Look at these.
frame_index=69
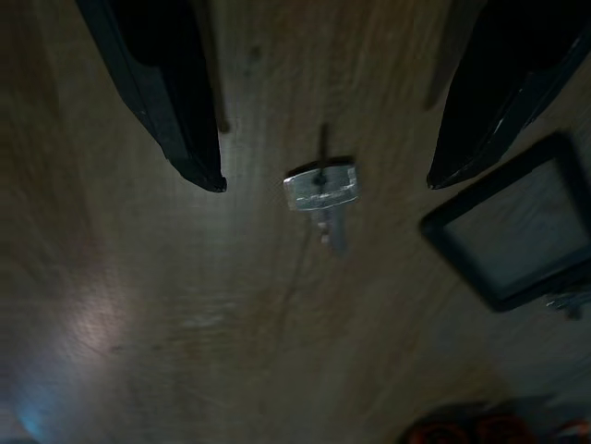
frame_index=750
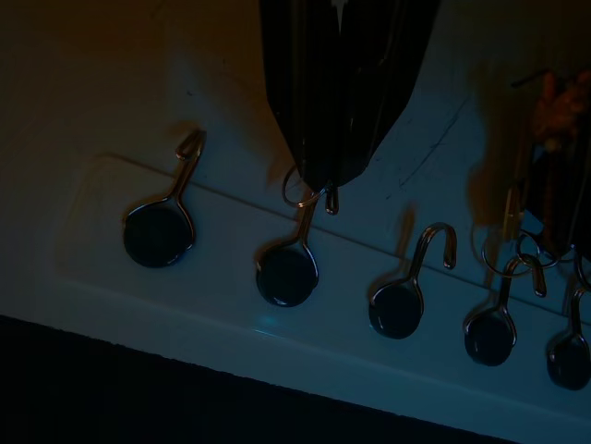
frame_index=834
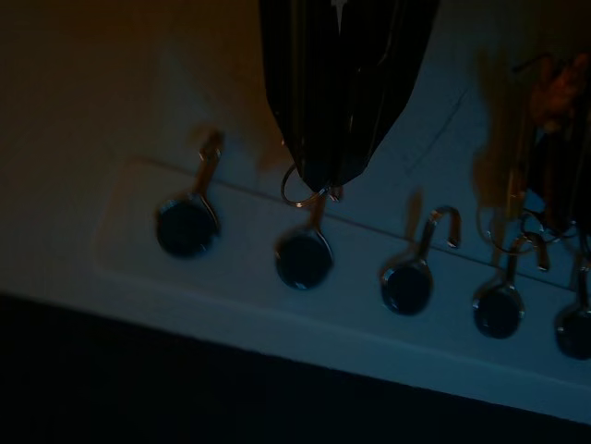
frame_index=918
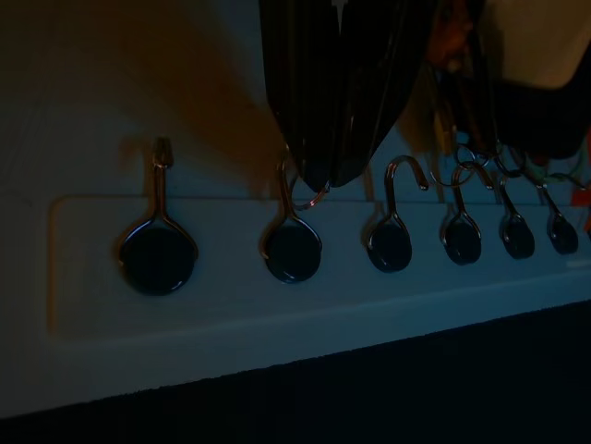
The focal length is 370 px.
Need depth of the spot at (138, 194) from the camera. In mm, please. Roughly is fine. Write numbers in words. one hundred nine millimetres
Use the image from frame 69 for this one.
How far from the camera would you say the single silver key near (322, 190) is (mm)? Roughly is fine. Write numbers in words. one hundred forty-four millimetres
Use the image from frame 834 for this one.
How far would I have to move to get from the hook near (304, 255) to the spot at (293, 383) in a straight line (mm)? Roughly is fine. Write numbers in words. forty-nine millimetres
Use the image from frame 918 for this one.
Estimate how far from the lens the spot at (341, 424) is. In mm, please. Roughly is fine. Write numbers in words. one hundred twenty-seven millimetres
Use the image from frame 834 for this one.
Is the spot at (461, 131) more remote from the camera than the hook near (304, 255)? yep
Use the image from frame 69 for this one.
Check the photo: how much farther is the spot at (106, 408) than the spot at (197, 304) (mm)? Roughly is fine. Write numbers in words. eighty-six millimetres
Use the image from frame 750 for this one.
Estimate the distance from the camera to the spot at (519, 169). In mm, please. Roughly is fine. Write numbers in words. one hundred forty-three millimetres
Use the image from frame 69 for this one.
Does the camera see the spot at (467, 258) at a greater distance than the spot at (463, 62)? yep
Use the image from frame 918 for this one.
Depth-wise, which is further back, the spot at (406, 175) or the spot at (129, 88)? the spot at (406, 175)
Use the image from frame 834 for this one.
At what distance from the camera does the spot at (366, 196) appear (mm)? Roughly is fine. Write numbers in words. one hundred forty-seven millimetres
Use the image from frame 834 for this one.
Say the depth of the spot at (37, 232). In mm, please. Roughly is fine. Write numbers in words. one hundred twenty-one millimetres
